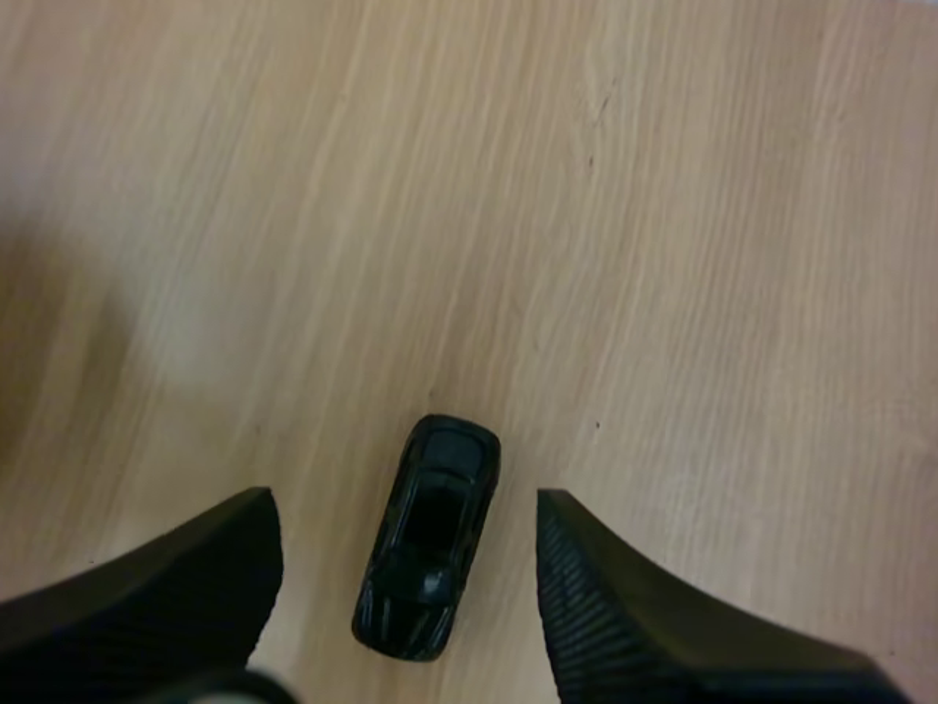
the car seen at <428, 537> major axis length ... 0.067m
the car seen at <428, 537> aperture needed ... 0.027m
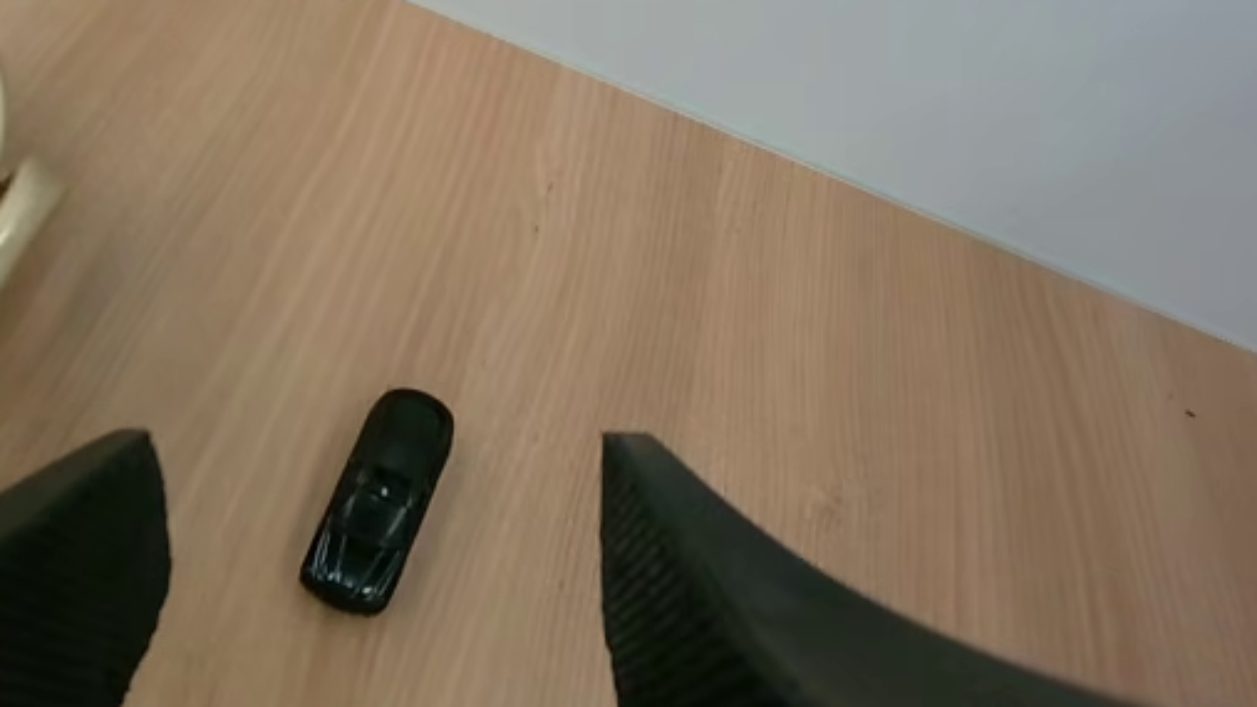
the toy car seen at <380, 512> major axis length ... 0.068m
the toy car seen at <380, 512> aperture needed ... 0.027m
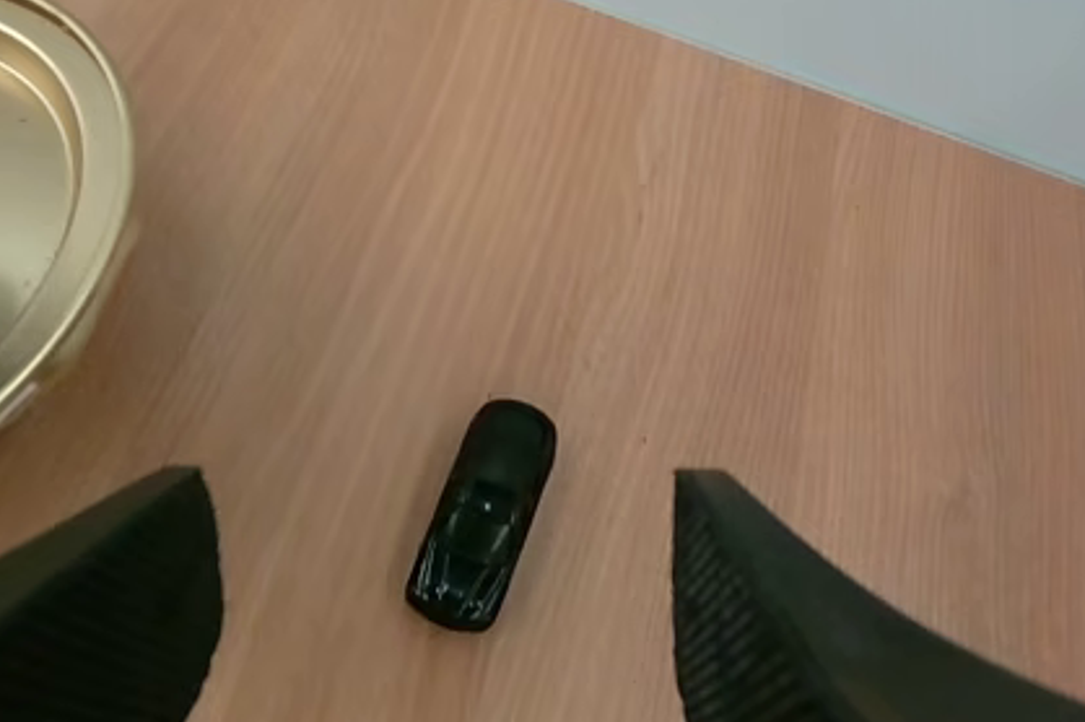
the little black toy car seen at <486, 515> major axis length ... 0.067m
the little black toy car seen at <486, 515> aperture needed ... 0.027m
